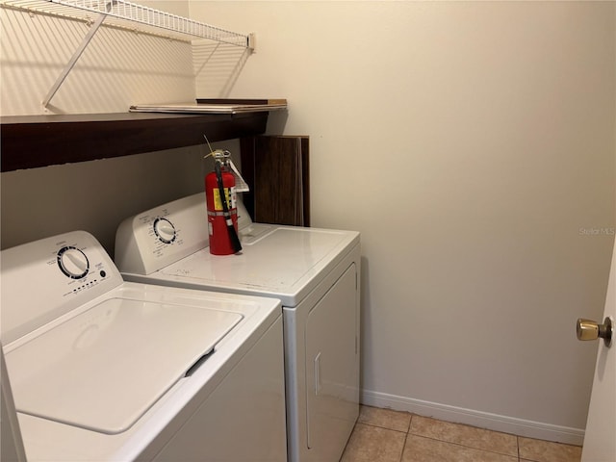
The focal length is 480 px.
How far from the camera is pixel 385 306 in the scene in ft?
7.03

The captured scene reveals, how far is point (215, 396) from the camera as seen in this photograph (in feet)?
3.28

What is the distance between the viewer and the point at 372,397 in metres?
2.27

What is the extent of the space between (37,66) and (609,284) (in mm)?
1664

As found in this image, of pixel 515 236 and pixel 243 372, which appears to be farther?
pixel 515 236

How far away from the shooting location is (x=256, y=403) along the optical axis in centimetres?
119

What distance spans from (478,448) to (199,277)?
4.57ft

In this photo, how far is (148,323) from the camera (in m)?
1.22

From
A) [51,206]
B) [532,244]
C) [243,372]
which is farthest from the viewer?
[532,244]

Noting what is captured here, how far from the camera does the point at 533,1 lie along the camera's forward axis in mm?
1658

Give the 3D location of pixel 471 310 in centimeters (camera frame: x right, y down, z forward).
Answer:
(69, 34, 201)

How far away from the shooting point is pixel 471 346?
80.7 inches

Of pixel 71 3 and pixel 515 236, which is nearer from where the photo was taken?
pixel 71 3

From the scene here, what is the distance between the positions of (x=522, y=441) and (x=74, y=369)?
183cm

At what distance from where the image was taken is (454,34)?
1.77 meters

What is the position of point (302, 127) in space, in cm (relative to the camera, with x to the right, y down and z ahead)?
(-2, -45, 206)

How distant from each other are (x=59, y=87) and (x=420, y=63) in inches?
49.9

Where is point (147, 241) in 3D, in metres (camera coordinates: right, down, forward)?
(-0.53, 0.03, 1.57)

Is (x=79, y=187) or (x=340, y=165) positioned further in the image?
(x=340, y=165)

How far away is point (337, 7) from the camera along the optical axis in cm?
188

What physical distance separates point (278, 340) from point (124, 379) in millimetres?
455

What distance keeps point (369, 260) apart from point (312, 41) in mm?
955

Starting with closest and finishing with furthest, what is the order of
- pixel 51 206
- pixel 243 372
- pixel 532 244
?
pixel 243 372
pixel 51 206
pixel 532 244
